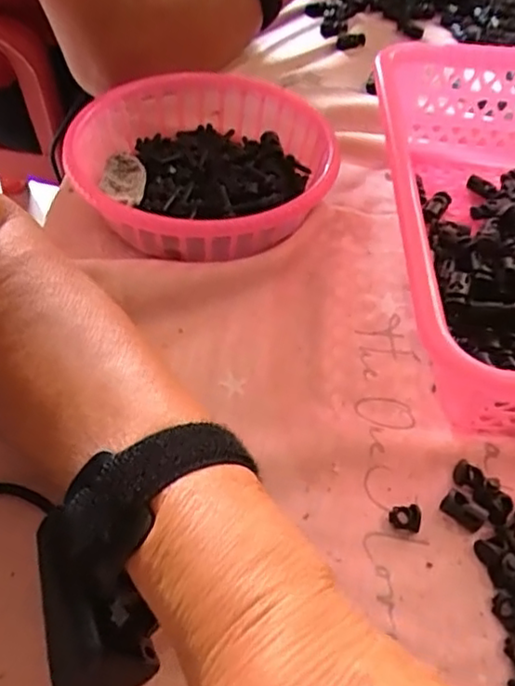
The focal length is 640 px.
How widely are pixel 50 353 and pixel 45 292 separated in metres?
0.031

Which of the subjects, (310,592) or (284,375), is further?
(284,375)

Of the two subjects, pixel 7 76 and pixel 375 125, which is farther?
pixel 7 76

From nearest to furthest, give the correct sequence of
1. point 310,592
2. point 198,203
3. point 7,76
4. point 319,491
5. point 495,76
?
point 310,592, point 319,491, point 198,203, point 495,76, point 7,76

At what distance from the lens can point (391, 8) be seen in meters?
0.633

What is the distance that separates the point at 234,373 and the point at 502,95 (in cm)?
30.3

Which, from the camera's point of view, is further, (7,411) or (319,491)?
(319,491)

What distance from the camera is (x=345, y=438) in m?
0.320

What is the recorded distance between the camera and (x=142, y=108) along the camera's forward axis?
0.474 metres

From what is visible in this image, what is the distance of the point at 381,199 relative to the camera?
0.445 m

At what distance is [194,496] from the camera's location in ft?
0.667

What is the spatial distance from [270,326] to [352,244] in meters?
0.092

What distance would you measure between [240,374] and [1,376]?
128 mm

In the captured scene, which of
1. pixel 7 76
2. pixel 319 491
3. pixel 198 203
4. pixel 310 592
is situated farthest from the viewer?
pixel 7 76

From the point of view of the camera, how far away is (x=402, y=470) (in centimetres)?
31.1

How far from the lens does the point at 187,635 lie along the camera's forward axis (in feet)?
0.596

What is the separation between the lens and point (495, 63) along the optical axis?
452 mm

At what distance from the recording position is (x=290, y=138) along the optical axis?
0.461 m

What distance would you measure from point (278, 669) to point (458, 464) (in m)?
0.174

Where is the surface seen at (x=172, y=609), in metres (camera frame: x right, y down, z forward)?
(-0.024, 0.076, 0.185)

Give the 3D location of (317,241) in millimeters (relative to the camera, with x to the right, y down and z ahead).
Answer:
(39, -66, 410)

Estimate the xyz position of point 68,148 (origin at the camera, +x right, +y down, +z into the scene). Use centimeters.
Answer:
(-11.7, -12.1, 39.4)

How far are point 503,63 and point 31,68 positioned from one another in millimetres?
454
